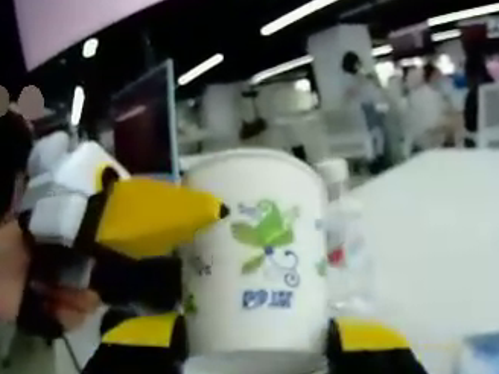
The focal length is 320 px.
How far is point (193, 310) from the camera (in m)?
0.10
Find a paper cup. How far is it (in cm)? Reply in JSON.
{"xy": [254, 272], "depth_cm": 9.8}
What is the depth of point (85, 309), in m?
0.17
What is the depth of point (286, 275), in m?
0.10
